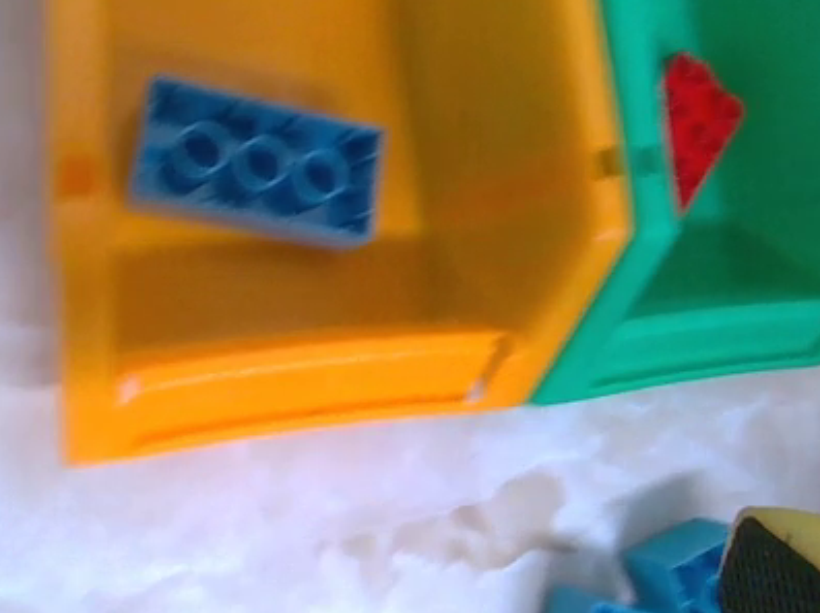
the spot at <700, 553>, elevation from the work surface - 22 mm.
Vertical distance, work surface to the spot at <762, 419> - 0 mm.
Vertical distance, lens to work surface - 221 mm.
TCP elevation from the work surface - 130 mm.
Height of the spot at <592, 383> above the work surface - 38 mm.
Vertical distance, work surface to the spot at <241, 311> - 0 mm.
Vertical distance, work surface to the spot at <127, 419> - 40 mm.
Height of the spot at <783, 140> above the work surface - 25 mm.
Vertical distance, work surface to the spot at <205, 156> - 23 mm.
